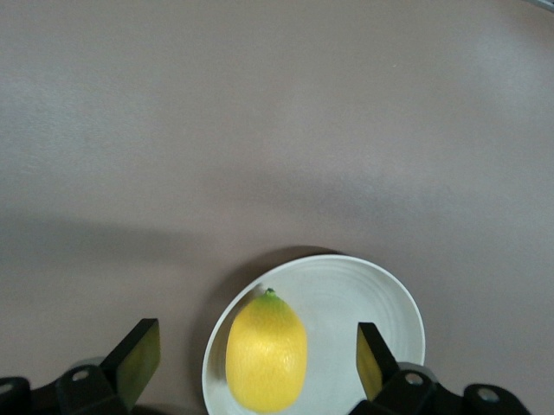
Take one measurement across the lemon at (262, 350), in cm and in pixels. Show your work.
Physical span ≈ 5.9 cm
Opposite edges: (226, 349), (307, 353)
Apparent span = √((307 - 226)² + (353 - 349)²) = 81 px
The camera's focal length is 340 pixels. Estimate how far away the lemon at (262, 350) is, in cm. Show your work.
Depth = focal length × physical span / apparent span = 340 × 5.9 / 81 = 24.8 cm
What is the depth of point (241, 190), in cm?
27.2
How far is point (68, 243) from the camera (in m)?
0.25
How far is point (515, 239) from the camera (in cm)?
33.8
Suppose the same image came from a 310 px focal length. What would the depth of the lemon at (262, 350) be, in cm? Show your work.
Depth = focal length × physical span / apparent span = 310 × 5.9 / 81 = 22.6 cm
